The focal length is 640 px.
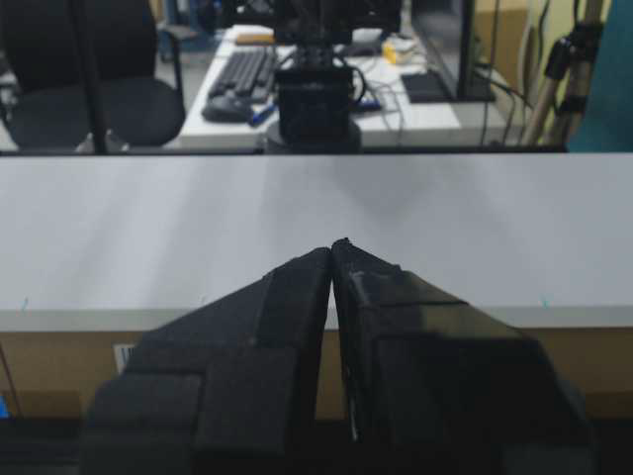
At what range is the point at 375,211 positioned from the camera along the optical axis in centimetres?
48.7

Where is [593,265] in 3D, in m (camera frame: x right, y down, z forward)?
(0.188, 0.013, 0.430)

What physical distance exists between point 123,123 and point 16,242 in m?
1.206

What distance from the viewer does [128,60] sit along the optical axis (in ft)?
5.826

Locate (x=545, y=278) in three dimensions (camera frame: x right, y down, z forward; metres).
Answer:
(0.151, 0.021, 0.416)

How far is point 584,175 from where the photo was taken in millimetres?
550

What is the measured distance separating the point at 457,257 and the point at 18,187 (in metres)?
0.344

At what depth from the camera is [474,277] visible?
41.5 cm

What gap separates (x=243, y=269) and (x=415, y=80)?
3.577 ft

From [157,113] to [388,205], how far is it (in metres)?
1.271

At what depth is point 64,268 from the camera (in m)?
0.417

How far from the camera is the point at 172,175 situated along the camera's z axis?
21.01 inches

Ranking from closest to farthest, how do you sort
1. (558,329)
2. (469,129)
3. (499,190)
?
(558,329) → (499,190) → (469,129)

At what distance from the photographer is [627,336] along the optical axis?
1.298 feet

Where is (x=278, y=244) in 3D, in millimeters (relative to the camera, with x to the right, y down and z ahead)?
(-24, -1, 443)

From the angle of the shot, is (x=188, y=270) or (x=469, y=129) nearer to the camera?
(x=188, y=270)

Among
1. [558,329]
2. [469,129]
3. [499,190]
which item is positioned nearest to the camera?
[558,329]

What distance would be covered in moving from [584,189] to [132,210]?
0.361 meters

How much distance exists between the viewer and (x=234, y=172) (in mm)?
539

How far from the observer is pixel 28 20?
1.639 m

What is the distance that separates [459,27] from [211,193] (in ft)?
2.282

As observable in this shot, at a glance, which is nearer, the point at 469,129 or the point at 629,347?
the point at 629,347
